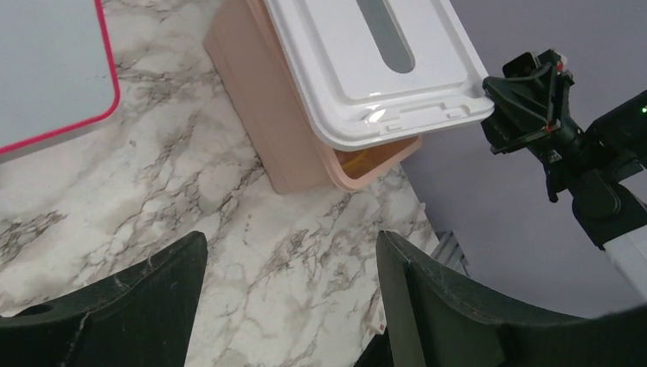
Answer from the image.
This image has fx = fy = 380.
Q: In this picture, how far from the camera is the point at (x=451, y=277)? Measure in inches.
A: 3.8 inches
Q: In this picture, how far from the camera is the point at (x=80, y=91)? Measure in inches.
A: 13.2 inches
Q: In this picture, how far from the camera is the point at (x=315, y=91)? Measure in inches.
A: 12.9 inches
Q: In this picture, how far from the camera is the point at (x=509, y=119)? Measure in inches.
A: 16.2 inches
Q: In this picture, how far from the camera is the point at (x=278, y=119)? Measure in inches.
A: 17.7 inches
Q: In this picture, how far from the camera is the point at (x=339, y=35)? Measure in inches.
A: 14.1 inches
